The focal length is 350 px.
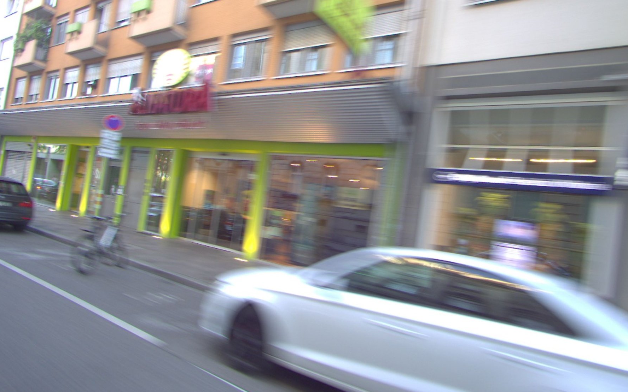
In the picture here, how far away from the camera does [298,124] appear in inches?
326

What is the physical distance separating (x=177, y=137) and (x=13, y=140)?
47.5ft

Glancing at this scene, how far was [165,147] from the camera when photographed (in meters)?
12.3

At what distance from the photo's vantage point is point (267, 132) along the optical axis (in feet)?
29.8

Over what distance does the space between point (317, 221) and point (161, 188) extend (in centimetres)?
651

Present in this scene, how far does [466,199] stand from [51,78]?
66.7 feet

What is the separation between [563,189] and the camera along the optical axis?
19.8 feet

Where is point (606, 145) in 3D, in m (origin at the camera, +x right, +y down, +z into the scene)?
(5.68, -0.95, 6.67)

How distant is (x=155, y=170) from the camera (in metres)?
12.6

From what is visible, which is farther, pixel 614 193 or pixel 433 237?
pixel 433 237

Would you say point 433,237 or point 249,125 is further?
point 249,125

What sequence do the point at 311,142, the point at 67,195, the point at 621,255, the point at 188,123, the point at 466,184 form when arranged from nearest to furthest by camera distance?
the point at 621,255
the point at 466,184
the point at 311,142
the point at 188,123
the point at 67,195

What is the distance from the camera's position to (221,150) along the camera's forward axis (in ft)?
35.4

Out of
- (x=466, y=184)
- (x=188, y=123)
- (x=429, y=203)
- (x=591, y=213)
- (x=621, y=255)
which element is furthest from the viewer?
(x=591, y=213)

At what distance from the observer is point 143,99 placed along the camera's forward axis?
10.0 m

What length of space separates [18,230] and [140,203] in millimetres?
3528

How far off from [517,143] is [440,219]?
7.44 ft

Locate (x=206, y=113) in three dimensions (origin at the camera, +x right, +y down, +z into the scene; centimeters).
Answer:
(-265, -194, 874)

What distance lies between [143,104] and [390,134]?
23.2 ft

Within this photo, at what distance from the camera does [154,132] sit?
11.8 meters

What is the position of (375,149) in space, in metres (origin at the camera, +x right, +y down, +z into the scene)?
(1.41, -1.02, 7.99)

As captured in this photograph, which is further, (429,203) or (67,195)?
(67,195)

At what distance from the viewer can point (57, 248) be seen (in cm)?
857
